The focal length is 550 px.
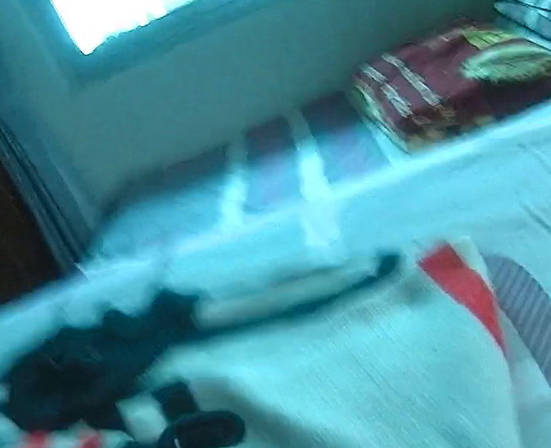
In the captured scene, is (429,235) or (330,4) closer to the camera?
(429,235)

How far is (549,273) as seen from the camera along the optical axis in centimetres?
25.6

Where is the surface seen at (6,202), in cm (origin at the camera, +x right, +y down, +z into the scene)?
(-101.7, -11.6, 193.6)

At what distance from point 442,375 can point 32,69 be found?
6.199ft

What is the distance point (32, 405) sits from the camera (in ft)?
1.02

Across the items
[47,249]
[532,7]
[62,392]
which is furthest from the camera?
[47,249]

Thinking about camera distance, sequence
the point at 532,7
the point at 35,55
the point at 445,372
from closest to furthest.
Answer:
the point at 445,372 < the point at 532,7 < the point at 35,55

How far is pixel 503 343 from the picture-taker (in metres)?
0.21

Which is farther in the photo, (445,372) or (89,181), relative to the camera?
(89,181)

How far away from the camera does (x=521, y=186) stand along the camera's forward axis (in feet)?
1.10

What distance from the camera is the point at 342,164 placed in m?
1.30

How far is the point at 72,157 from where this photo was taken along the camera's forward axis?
188.7 cm

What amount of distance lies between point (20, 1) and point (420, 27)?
4.443ft

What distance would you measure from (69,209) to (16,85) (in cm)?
49.2

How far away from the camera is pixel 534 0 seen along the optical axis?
133.9cm

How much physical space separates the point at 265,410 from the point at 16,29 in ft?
6.14

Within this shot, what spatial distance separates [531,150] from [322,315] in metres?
0.21

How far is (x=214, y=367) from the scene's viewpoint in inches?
10.46

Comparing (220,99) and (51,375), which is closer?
(51,375)

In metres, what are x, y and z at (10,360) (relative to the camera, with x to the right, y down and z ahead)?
(-0.208, 0.103, 0.387)

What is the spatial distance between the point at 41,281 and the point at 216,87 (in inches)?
40.87

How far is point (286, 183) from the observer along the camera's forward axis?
1.33 meters

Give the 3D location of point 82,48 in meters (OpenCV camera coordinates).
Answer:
(-0.661, -0.664, 1.847)
